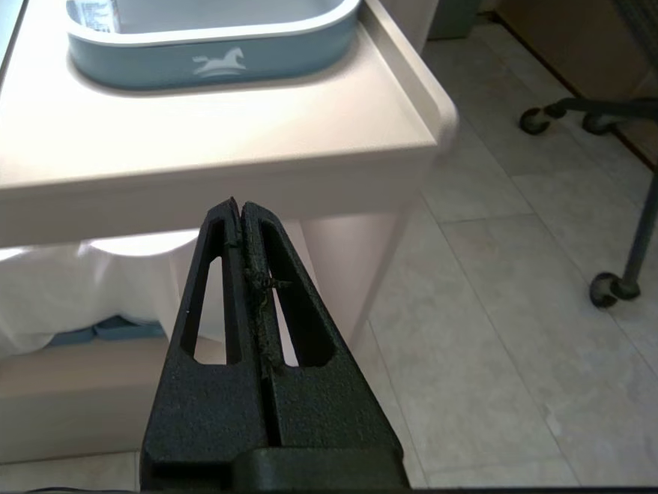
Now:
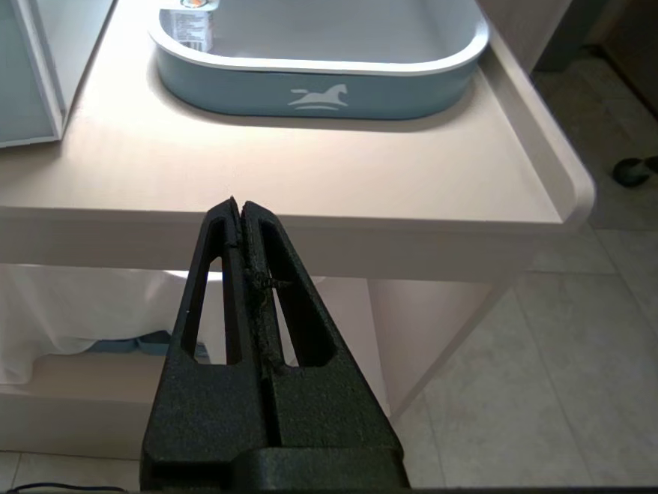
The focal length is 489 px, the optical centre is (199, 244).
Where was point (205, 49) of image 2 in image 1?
[113, 32]
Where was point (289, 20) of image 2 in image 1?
[191, 2]
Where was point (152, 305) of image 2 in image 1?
[102, 289]
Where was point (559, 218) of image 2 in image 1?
[433, 139]
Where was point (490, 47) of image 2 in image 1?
[364, 2]
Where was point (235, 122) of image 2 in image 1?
[149, 95]
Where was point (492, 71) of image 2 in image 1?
[370, 24]
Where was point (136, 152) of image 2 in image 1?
[59, 131]
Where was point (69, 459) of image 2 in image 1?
[47, 463]
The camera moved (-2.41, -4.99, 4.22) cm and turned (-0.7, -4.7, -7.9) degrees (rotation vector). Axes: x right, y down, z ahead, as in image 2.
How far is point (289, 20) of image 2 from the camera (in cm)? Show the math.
In image 1: (191, 2)
Lens distortion: small
Without the rotation = (191, 2) rotated by (0.7, 4.7, 7.9) degrees = (265, -3)
Parallax in x = 265 - 289 = -24 px
Pixels from centre = 265 - 199 = 66 px
Depth = (focal length * move right - pixels from centre * move ahead) / parallax = (489 * (-2.41) - 66 * 4.22) / (-24) = (-1178.49 - 278.52) / (-24) = -1457.01 / (-24) = 60.7 cm
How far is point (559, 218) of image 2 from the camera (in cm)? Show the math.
In image 1: (433, 139)
Lens distortion: small
Without the rotation = (433, 139) rotated by (0.7, 4.7, 7.9) degrees = (498, 165)
Parallax in x = 498 - 559 = -61 px
Pixels from centre = 498 - 199 = 299 px
Depth = (focal length * move right - pixels from centre * move ahead) / parallax = (489 * (-2.41) - 299 * 4.22) / (-61) = (-1178.49 - 1261.78) / (-61) = -2440.27 / (-61) = 40.0 cm
